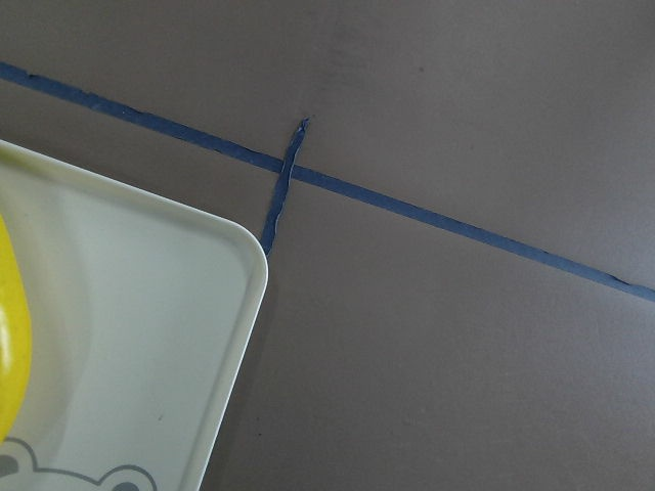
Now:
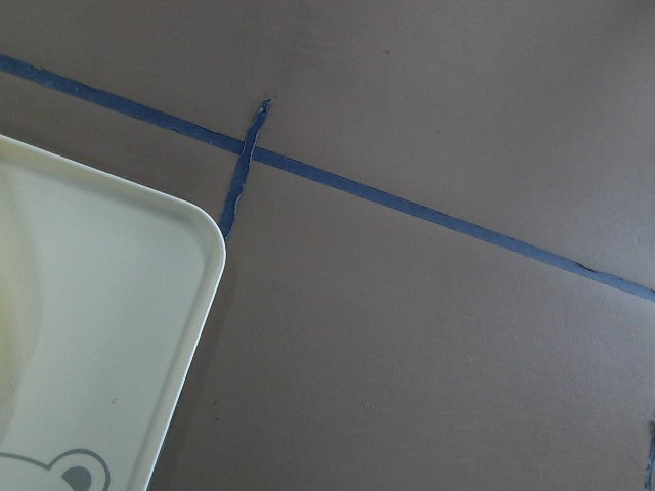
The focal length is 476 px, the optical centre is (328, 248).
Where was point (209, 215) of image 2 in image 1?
[251, 233]
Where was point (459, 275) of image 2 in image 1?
[494, 290]
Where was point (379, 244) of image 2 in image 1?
[415, 260]
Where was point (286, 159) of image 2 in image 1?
[324, 176]
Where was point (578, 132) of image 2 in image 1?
[611, 145]
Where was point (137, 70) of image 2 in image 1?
[181, 92]
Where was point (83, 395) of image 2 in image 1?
[132, 411]
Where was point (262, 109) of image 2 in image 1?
[301, 128]
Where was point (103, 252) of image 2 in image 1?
[150, 271]
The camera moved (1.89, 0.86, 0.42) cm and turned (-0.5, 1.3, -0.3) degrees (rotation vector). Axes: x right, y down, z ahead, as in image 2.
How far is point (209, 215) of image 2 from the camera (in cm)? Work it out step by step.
Same point in image 1: (251, 233)
Lens distortion: small
Corrected for the turn = (251, 233) rotated by (0.5, -1.3, 0.3) degrees = (240, 228)
Shift in x = 240 - 209 = 31 px
Pixels from centre = 240 - 328 = -88 px
Depth = (focal length · move right - pixels from centre · move ahead) / shift = (476 · 1.89 - (-88) · 0.42) / 31 = (899.64 - (-36.96)) / 31 = 936.6 / 31 = 30.2 cm
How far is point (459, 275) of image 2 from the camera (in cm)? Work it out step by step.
Same point in image 1: (494, 290)
Lens distortion: small
Corrected for the turn = (494, 290) rotated by (0.5, -1.3, 0.3) degrees = (482, 286)
Shift in x = 482 - 459 = 23 px
Pixels from centre = 482 - 328 = 154 px
Depth = (focal length · move right - pixels from centre · move ahead) / shift = (476 · 1.89 - 154 · 0.42) / 23 = (899.64 - 64.68) / 23 = 834.96 / 23 = 36.3 cm
